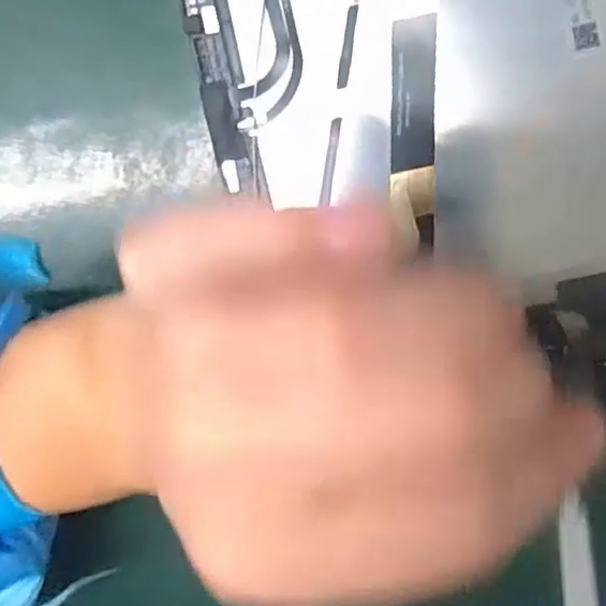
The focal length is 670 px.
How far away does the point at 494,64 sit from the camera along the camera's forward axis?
19.6 centimetres

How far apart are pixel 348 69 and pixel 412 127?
2.7 centimetres

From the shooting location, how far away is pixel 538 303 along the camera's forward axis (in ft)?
0.68

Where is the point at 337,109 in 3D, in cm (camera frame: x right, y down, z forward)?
(1.0, -5.9, 20.2)

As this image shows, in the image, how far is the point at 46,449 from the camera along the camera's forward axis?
19.2cm

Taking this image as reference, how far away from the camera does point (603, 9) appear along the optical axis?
18.9 centimetres

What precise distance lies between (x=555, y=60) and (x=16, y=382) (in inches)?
6.93

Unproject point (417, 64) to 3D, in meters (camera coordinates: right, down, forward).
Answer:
(0.035, -0.073, 0.197)

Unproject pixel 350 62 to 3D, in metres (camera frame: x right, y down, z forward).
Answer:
(0.014, -0.074, 0.199)

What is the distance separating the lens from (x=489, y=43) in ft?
0.64

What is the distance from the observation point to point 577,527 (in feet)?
0.46

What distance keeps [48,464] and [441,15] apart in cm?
16.4

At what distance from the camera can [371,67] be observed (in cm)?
19.9

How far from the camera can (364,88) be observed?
0.657 ft

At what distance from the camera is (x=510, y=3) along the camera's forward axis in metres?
0.19

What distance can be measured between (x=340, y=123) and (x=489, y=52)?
52mm
